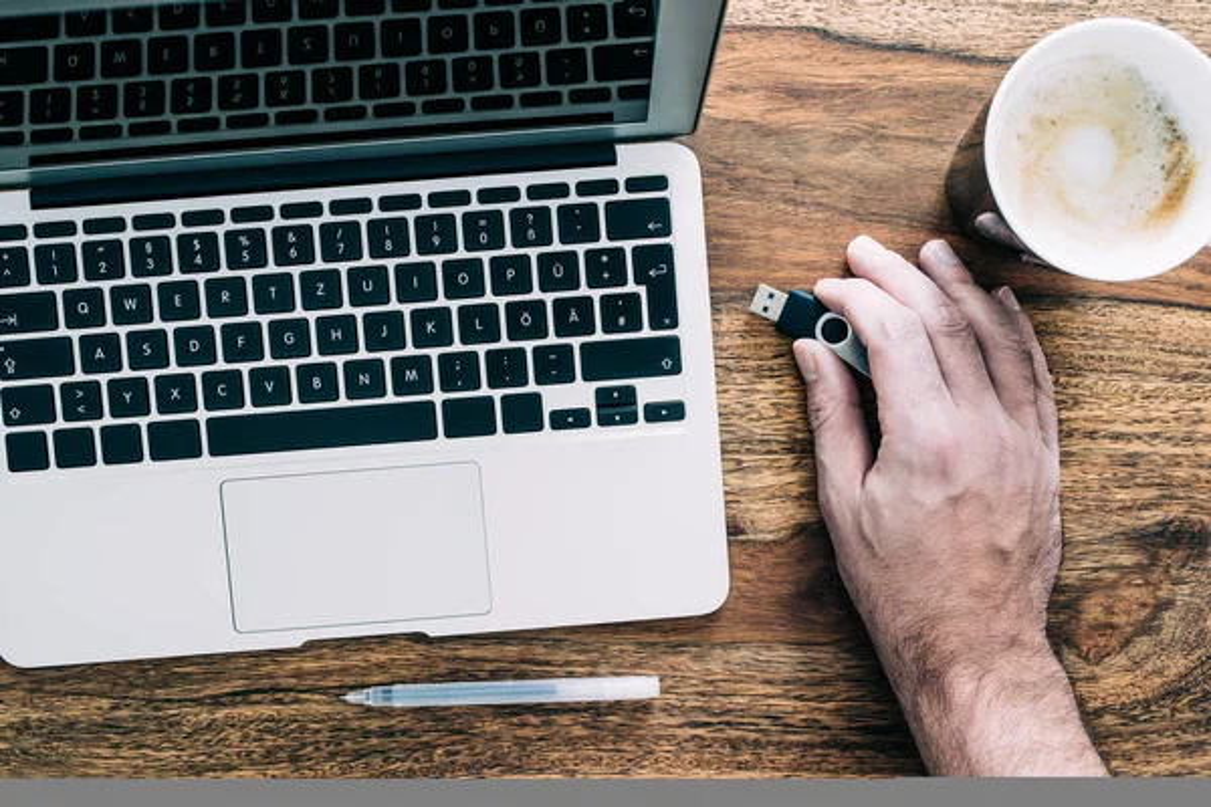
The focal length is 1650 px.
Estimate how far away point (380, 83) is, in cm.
62.2
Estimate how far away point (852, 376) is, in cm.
68.1
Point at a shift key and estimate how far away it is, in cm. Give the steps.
Pixel: (630, 360)
Opposite edges: (582, 362), (679, 356)
Size in pixels = √((679 - 582)² + (362 - 356)²) = 97 px
Physical size ≈ 3.9 cm
Depth = focal length · physical size / size in pixels = 1650 · 3.9 / 97 = 66.3 cm
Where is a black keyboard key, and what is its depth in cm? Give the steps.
Pixel: (321, 428)
Opposite edges: (208, 438), (436, 420)
Size in pixels = √((436 - 208)² + (438 - 420)²) = 229 px
Physical size ≈ 9.2 cm
Depth = focal length · physical size / size in pixels = 1650 · 9.2 / 229 = 66.3 cm
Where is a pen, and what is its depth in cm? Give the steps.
Pixel: (503, 693)
Opposite edges: (346, 697), (656, 688)
Size in pixels = √((656 - 346)² + (697 - 688)²) = 310 px
Physical size ≈ 12.8 cm
Depth = focal length · physical size / size in pixels = 1650 · 12.8 / 310 = 68.1 cm
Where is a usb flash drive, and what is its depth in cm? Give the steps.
Pixel: (810, 323)
Opposite edges: (757, 291), (868, 360)
Size in pixels = √((868 - 757)² + (360 - 291)²) = 131 px
Physical size ≈ 5.4 cm
Depth = focal length · physical size / size in pixels = 1650 · 5.4 / 131 = 68.0 cm
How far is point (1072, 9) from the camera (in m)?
0.684
